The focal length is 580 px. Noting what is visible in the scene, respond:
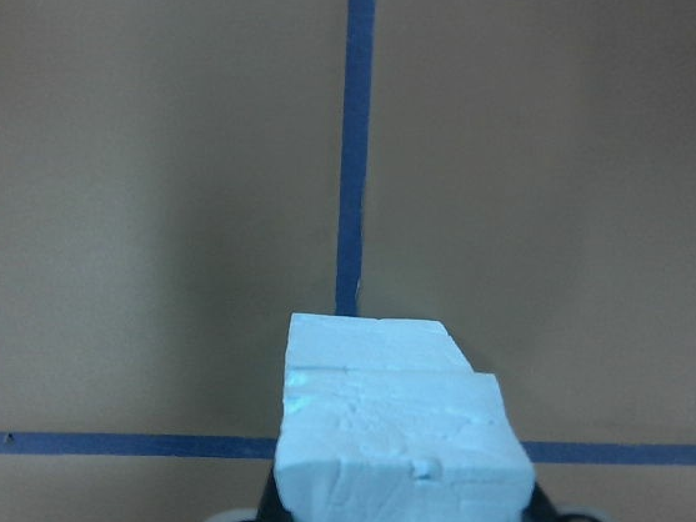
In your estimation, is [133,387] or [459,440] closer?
[459,440]

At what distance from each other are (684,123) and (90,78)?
0.221 m

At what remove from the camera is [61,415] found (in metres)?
0.235

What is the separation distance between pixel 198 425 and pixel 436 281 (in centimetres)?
11.4

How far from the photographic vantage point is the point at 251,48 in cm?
20.9

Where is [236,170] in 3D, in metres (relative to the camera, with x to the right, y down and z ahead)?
(-0.042, -0.034, 0.218)

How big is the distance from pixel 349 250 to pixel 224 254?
4.8 centimetres

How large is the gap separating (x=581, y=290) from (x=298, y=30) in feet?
0.483

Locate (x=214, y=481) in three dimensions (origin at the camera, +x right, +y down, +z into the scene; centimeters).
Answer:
(-5.6, 9.3, 24.2)

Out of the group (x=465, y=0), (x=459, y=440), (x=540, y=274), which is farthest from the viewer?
(x=540, y=274)

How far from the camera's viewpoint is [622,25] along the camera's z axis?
0.689 feet

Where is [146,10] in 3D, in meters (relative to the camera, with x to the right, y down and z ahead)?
(-0.072, -0.089, 0.206)

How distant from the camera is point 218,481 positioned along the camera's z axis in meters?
0.242

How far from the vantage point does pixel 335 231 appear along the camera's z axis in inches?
8.77

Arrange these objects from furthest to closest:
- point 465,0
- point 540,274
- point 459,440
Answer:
point 540,274, point 465,0, point 459,440

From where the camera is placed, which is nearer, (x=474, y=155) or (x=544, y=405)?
(x=474, y=155)

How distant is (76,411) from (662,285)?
0.792ft

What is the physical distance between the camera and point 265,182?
8.61 inches

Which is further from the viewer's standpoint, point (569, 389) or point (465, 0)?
point (569, 389)

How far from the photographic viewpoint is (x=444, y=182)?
220 mm

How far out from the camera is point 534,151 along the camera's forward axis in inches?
8.59

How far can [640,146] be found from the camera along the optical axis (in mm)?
219
